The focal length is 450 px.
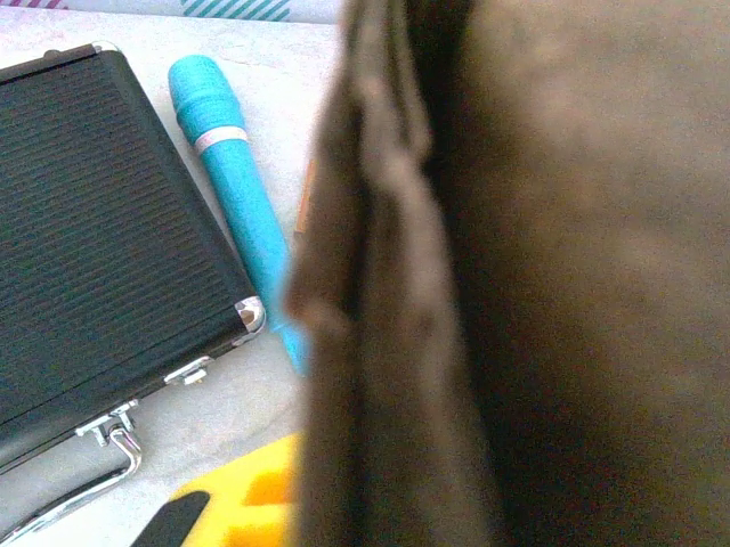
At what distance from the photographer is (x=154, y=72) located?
34.5 cm

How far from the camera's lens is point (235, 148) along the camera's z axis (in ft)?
0.989

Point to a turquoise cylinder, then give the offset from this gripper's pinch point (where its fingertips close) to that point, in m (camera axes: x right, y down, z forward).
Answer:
(228, 160), offset (-0.087, -0.112, 0.205)

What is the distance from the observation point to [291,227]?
12.97 inches

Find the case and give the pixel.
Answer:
(103, 228)

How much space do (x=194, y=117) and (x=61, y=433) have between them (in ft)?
0.672

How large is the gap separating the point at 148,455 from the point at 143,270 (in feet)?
0.393

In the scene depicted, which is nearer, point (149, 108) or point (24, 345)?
point (24, 345)

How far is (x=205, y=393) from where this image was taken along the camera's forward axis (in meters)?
0.290

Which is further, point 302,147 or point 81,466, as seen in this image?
point 302,147

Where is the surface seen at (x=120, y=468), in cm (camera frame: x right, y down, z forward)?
(-14.2, 11.5, 26.4)

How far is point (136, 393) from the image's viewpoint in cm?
23.6

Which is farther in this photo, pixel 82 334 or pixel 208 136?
pixel 208 136

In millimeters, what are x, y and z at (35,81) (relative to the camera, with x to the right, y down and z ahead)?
(-187, -112, 257)

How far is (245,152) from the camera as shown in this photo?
306mm

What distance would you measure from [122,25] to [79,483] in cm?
33.5

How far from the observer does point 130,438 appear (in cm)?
25.3

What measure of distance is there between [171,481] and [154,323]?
10.9 centimetres

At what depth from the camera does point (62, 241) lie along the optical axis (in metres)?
0.236
